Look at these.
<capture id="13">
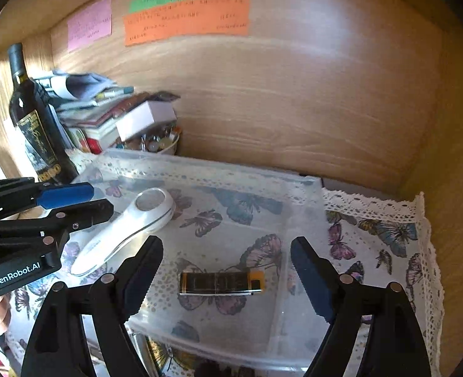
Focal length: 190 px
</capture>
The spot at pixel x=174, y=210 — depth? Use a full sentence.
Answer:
The depth of the spot at pixel x=174, y=210 is 0.212 metres.
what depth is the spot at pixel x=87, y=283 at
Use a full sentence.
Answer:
The camera sees the spot at pixel x=87, y=283 at a depth of 0.144 metres.
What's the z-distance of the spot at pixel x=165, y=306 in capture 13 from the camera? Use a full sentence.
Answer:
Relative to the camera, the spot at pixel x=165, y=306 in capture 13 sits at a depth of 0.146 metres.
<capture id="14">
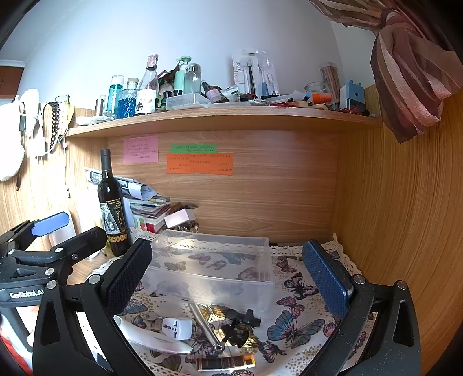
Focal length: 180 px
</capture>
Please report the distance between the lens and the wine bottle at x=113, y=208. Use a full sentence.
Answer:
The range from the camera to the wine bottle at x=113, y=208 is 0.378 metres.
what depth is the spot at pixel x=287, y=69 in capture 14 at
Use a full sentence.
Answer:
The spot at pixel x=287, y=69 in capture 14 has a depth from the camera of 0.421 metres.
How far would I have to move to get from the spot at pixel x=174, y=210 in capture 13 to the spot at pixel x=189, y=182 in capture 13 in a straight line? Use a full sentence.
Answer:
The Euclidean distance from the spot at pixel x=174, y=210 in capture 13 to the spot at pixel x=189, y=182 in capture 13 measures 0.065 metres.
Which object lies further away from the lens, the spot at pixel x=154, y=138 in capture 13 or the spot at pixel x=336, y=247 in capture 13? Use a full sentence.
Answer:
Given the spot at pixel x=154, y=138 in capture 13 and the spot at pixel x=336, y=247 in capture 13, the farther one from the lens is the spot at pixel x=154, y=138 in capture 13.
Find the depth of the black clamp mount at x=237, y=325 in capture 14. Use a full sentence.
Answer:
The distance from the camera to the black clamp mount at x=237, y=325 in capture 14 comes out to 0.231 metres.
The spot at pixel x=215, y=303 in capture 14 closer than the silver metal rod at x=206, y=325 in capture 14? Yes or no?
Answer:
no
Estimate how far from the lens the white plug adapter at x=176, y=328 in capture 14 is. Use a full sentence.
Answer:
The camera is separated from the white plug adapter at x=176, y=328 in capture 14 by 0.188 metres.
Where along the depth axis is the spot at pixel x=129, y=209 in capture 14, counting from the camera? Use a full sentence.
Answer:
Measured from the camera, the spot at pixel x=129, y=209 in capture 14 is 0.428 metres away.
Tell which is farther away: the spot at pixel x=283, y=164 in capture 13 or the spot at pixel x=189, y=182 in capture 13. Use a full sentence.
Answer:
Of the spot at pixel x=283, y=164 in capture 13 and the spot at pixel x=189, y=182 in capture 13, the more remote from the camera is the spot at pixel x=283, y=164 in capture 13.
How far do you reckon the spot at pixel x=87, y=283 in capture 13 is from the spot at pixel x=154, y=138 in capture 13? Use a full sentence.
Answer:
The Euclidean distance from the spot at pixel x=87, y=283 in capture 13 to the spot at pixel x=154, y=138 in capture 13 measures 0.220 metres.
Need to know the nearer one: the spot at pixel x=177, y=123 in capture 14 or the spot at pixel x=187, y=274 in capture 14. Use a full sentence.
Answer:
Between the spot at pixel x=187, y=274 in capture 14 and the spot at pixel x=177, y=123 in capture 14, the nearer to the camera turns out to be the spot at pixel x=187, y=274 in capture 14.
